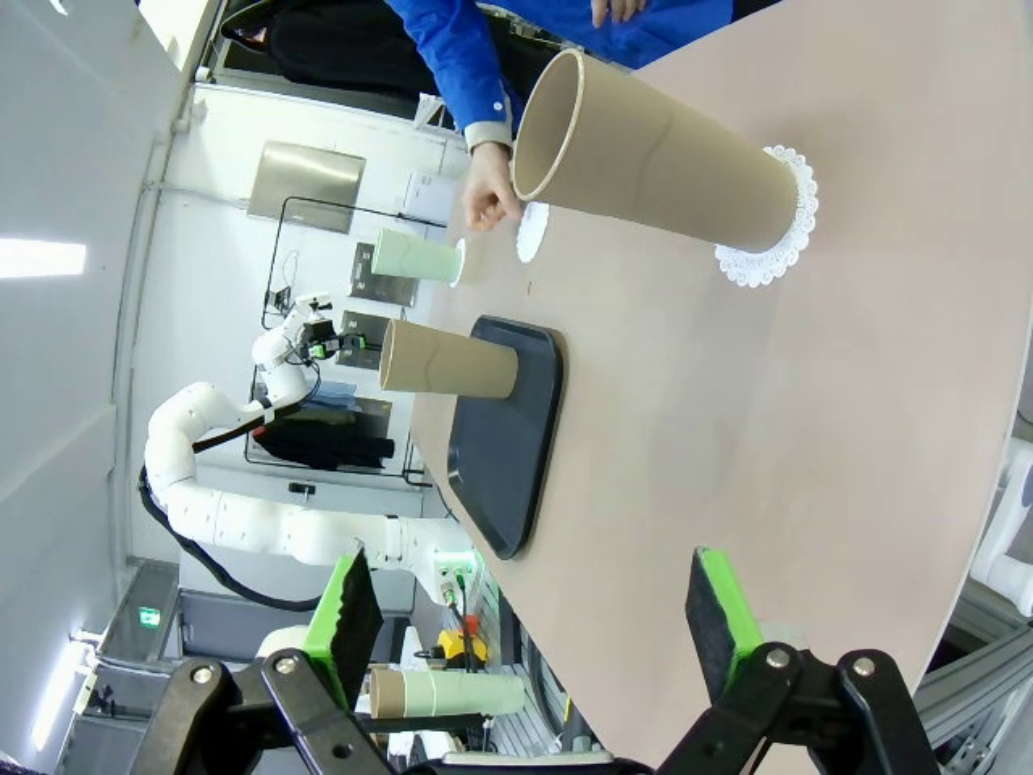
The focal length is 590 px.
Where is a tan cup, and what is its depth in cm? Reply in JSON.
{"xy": [607, 146], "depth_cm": 26.1}
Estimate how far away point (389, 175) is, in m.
4.18
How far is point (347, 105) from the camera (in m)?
3.95
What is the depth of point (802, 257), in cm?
31.0
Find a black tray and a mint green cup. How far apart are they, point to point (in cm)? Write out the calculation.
Black tray: pixel (501, 443), depth ≈ 73.0 cm
Mint green cup: pixel (414, 257), depth ≈ 103.4 cm
Gap across the image ≈ 36.1 cm
Depth gap = 103.4 - 73.0 = 30.4 cm
Straight-line distance = sqrt(gap across the image^2 + depth gap^2) = sqrt(36.1^2 + 30.4^2) = 47.2 cm
